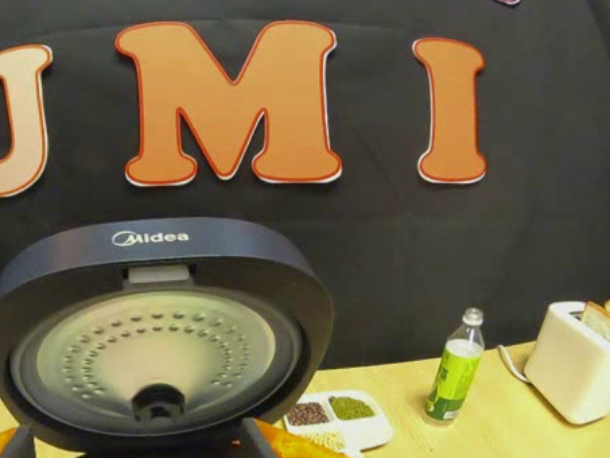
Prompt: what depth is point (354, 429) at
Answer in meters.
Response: ~0.597 meters.

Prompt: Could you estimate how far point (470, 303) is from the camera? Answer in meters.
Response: ~0.843 meters.

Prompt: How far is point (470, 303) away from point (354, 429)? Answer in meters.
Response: ~0.395 meters.

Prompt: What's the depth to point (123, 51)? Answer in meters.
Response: ~0.617 meters.

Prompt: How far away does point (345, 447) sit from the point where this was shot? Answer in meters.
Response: ~0.551 meters.

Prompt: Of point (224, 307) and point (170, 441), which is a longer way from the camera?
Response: Point (170, 441).

